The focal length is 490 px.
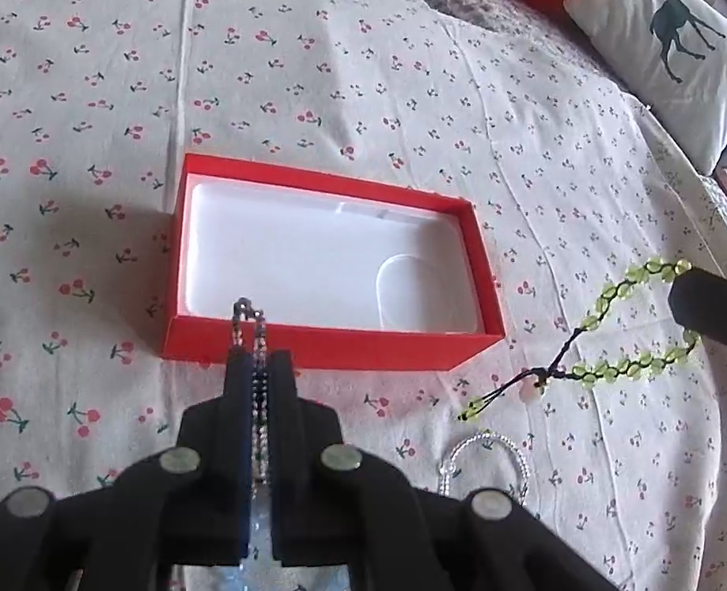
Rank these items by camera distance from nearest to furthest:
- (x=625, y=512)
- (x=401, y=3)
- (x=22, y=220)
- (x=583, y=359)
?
(x=22, y=220) → (x=625, y=512) → (x=583, y=359) → (x=401, y=3)

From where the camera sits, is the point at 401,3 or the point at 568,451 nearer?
the point at 568,451

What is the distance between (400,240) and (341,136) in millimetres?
117

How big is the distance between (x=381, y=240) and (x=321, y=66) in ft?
0.60

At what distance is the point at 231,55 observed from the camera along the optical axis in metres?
0.34

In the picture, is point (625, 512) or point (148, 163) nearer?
point (148, 163)

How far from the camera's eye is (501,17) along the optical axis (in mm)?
633

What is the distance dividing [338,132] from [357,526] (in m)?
0.33

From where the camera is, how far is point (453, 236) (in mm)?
304

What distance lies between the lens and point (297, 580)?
206mm

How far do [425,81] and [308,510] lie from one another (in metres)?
0.43

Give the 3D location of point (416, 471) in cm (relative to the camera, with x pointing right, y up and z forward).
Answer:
(3.3, -9.8, 26.0)

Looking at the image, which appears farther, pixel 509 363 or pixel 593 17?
pixel 593 17

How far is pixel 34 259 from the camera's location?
0.21 metres

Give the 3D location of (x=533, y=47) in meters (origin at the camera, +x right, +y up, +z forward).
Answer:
(0.240, 0.312, 0.557)

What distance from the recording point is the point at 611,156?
0.54 m

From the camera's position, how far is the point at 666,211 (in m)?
0.54

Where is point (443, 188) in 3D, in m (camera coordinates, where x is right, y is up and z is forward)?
(0.067, 0.085, 0.388)

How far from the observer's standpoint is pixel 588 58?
2.380ft

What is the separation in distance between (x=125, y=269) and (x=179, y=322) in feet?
0.23

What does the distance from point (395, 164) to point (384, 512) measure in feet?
1.10

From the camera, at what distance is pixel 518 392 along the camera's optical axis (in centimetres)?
31.6

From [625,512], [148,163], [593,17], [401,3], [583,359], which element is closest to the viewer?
[148,163]
